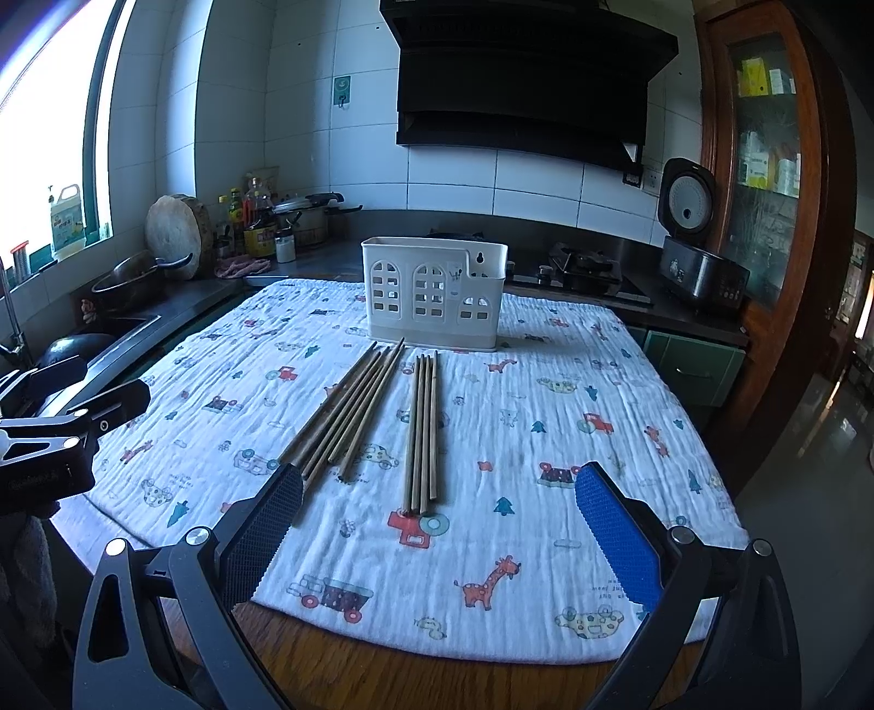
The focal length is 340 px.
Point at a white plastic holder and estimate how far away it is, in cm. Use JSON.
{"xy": [432, 291], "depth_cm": 43.6}
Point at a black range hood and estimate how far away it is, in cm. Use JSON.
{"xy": [508, 89], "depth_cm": 81.5}
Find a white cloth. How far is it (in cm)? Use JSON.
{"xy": [568, 390], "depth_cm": 39.5}
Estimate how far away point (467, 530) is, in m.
0.232
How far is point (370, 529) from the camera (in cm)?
23.0
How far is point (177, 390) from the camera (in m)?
0.354
